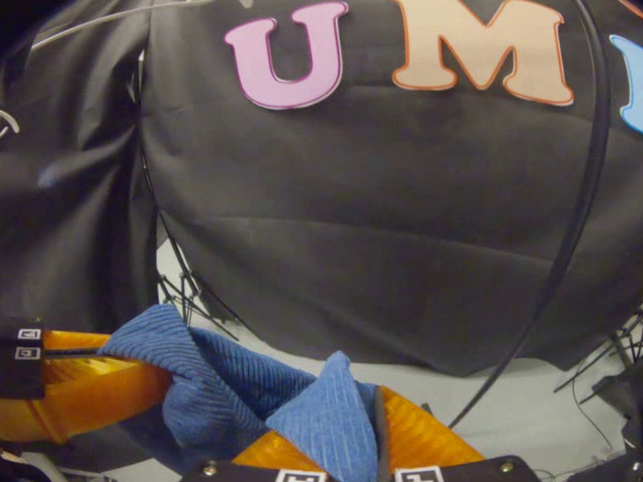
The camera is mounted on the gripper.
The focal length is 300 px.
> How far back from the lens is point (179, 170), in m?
Approx. 0.733 metres
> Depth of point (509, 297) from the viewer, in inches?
Approx. 23.4 inches
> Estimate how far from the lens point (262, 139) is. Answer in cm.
Approx. 62.4 centimetres
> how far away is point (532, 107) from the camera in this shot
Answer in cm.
Approx. 39.1 centimetres
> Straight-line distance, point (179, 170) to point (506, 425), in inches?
Approx. 56.7 inches
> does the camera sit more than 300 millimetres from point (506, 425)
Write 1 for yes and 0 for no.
1
